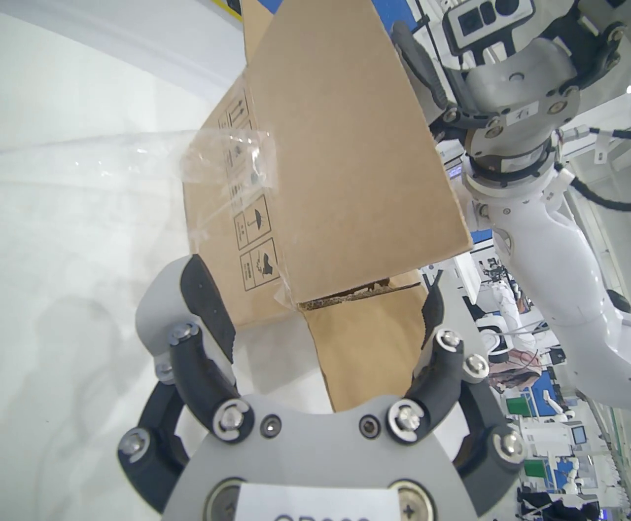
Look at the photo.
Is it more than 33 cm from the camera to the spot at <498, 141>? No.
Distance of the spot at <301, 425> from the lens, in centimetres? Depth: 5.5 cm.
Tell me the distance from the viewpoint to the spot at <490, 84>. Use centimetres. 13.8 cm or so.
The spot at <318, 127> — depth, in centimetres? Depth: 15.7 cm.
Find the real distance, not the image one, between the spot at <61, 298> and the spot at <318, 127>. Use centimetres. Just about 25.3 cm.
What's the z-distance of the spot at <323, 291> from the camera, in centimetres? About 15.4 cm.
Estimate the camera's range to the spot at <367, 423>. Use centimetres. Its depth is about 5.8 cm.
